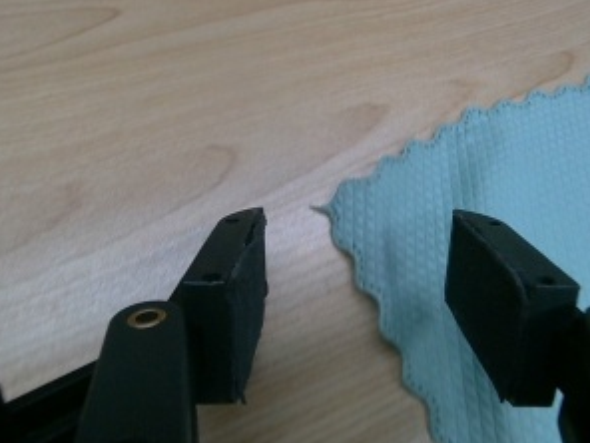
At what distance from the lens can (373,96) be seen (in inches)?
5.51

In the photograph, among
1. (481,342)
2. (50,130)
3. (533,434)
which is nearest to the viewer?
(481,342)

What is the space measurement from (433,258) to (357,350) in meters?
0.034

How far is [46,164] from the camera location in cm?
11.9

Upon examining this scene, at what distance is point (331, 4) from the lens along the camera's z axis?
6.12 inches

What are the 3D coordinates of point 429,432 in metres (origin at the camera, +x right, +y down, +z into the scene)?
(0.032, 0.050, 0.101)

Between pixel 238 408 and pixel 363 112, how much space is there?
0.093 metres

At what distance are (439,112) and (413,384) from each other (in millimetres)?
86

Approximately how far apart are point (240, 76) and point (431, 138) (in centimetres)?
6.4

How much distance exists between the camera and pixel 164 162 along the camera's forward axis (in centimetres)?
12.2

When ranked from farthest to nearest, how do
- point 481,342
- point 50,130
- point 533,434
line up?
point 50,130
point 533,434
point 481,342

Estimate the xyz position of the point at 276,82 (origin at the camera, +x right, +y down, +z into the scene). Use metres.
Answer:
(-0.006, -0.044, 0.138)

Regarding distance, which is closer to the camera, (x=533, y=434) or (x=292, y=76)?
(x=533, y=434)

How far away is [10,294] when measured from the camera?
10.4 centimetres

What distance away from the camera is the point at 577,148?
0.460ft

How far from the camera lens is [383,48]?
0.149 meters

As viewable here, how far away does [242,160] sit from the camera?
0.411 ft

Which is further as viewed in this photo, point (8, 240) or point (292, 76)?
point (292, 76)

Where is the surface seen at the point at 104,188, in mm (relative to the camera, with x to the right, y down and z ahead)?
(-51, -9, 118)

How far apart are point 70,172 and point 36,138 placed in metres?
0.015

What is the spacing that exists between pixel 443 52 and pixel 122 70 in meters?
0.108

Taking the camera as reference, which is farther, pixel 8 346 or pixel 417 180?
pixel 417 180

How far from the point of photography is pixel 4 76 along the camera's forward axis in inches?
5.07
